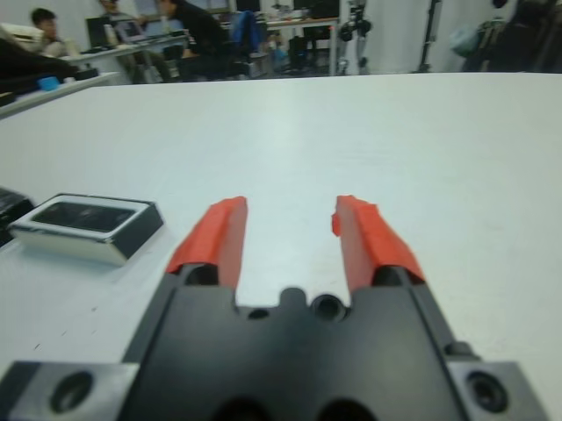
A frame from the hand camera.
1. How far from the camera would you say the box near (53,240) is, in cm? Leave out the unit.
18.6
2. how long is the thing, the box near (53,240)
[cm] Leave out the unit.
10.9
